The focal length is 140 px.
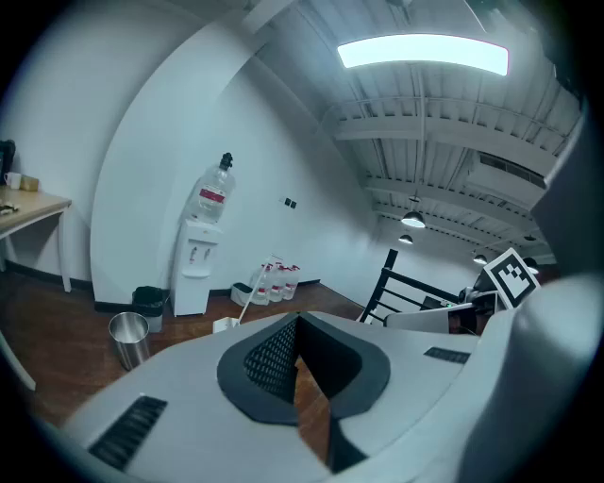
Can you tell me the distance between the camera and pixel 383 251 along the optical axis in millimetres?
5438

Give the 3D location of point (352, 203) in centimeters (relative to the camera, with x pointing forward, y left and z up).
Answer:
(344.0, -136.8, 84.1)

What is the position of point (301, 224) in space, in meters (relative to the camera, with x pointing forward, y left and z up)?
(2.234, -0.044, 0.179)

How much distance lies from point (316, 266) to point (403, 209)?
4082 mm

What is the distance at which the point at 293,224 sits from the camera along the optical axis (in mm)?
2113

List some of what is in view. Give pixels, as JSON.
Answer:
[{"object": "silver trash can", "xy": [128, 339]}]

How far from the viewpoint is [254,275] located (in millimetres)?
1778

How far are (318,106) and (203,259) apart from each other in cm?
244.6

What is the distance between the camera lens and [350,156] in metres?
2.690

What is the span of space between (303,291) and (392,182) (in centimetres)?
335.2

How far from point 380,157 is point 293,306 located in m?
3.232

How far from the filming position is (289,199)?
190.7 centimetres

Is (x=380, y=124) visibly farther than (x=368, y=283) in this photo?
No

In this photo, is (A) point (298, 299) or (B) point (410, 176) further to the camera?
(B) point (410, 176)

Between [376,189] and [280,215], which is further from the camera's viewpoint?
[376,189]

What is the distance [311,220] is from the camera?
239.4 centimetres

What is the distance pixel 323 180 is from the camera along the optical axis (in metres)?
2.330

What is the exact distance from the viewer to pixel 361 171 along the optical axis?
3.281 metres
